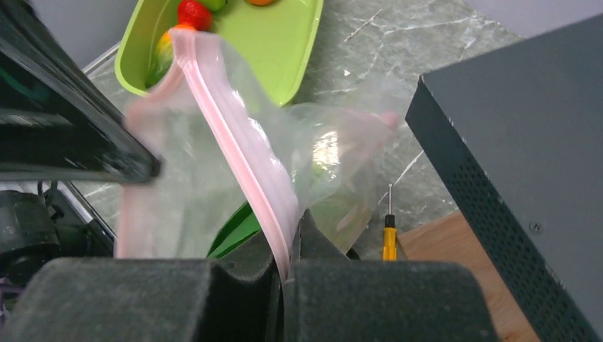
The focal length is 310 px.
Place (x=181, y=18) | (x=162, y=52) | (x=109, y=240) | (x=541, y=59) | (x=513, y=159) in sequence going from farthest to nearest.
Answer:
(x=181, y=18), (x=162, y=52), (x=109, y=240), (x=541, y=59), (x=513, y=159)

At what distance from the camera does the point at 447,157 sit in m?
0.181

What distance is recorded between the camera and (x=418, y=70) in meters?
0.525

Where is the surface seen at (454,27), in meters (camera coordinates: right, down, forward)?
(0.267, -0.257, 0.554)

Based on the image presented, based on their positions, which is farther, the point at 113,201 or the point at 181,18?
the point at 181,18

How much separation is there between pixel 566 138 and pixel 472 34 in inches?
18.89

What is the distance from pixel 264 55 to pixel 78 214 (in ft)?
1.242

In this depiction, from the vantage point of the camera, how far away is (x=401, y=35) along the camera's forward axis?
1.803ft

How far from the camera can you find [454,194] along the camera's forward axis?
189 millimetres

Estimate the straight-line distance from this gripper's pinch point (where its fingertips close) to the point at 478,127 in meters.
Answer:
0.106

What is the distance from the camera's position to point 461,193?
17.9 cm

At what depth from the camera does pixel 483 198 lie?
0.528 feet

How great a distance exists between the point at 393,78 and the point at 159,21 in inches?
16.04

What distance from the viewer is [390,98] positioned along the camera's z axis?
1.667 feet

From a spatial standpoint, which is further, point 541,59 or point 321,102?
point 321,102

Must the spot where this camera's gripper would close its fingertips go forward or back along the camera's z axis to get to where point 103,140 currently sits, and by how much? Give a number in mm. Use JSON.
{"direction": "back", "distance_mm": 25}

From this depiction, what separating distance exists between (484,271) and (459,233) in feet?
0.188

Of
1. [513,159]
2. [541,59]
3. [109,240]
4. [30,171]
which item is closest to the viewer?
[30,171]

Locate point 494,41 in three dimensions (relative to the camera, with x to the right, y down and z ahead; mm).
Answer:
(333, -227, 543)

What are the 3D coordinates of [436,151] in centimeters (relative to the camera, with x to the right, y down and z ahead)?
(8.0, -1.1, 19.1)

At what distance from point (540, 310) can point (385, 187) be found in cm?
31.5

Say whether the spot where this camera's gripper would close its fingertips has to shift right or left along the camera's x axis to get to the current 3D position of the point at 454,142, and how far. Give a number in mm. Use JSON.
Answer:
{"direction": "right", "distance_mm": 87}

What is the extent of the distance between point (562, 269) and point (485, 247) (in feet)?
0.143

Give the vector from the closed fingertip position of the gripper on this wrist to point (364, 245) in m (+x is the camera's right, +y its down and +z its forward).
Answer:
(0.086, 0.088, 0.284)

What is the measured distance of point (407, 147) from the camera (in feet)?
1.574

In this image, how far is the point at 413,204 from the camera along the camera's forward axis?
451 mm

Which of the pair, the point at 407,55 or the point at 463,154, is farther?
the point at 407,55
